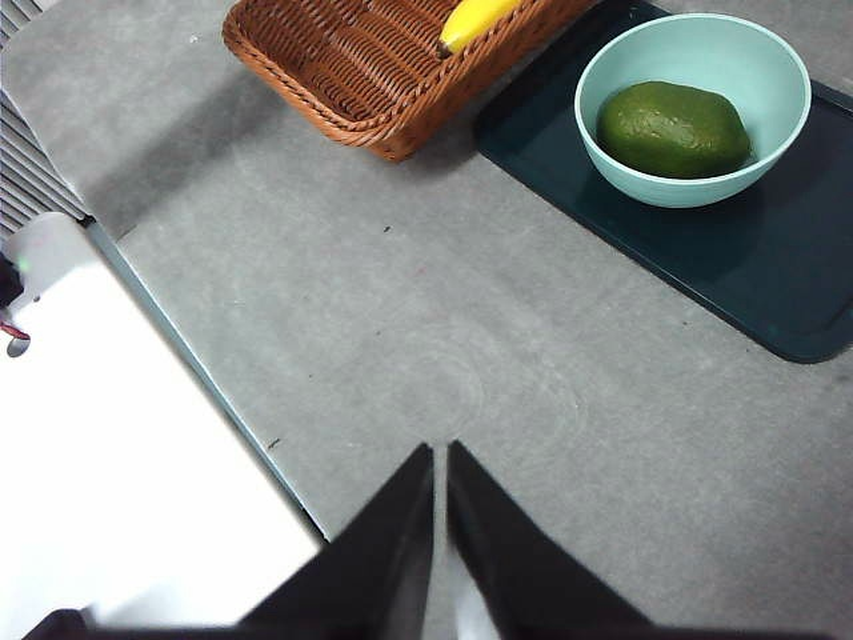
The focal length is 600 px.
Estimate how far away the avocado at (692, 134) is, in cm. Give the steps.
Physical span: about 8.4 cm
Endpoints: (597, 118), (751, 144)
Span in pixels = sqrt((751 - 597)^2 + (144 - 118)^2) = 156 px
Distance = focal length * physical span / span in pixels = 600 * 8.4 / 156 = 32.3 cm
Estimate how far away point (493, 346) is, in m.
0.358
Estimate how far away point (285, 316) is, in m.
0.401
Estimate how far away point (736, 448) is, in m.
0.305
